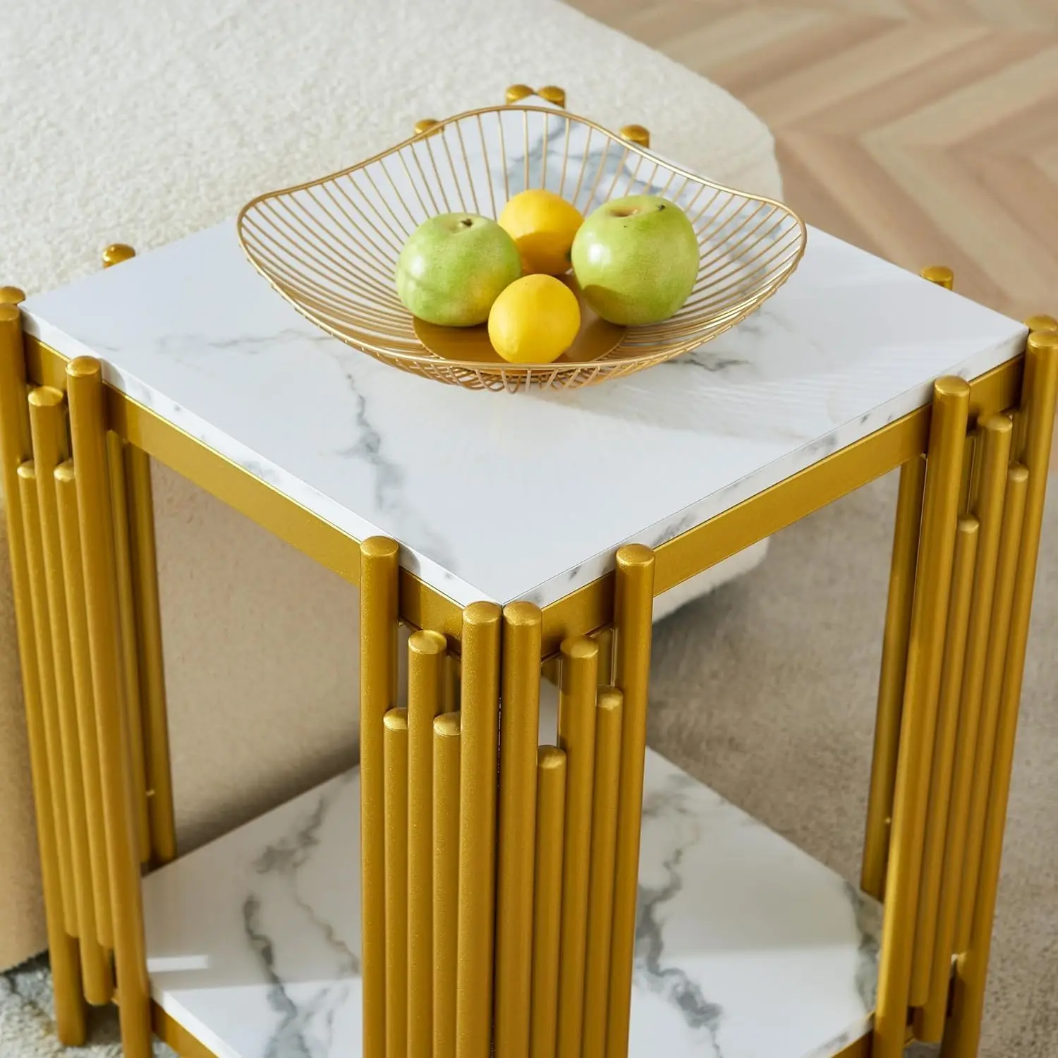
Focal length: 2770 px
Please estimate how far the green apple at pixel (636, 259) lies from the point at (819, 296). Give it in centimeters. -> 14.5 centimeters
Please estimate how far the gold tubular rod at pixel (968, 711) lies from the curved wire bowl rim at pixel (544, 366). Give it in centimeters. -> 35.4 centimeters
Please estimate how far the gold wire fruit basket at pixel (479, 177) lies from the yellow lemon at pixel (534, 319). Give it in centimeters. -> 29.2 centimeters
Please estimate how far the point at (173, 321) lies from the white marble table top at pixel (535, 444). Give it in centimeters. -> 23.0 centimeters
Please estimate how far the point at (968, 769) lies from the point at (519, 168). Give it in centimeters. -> 45.9 centimeters
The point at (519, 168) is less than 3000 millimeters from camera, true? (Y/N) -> Y
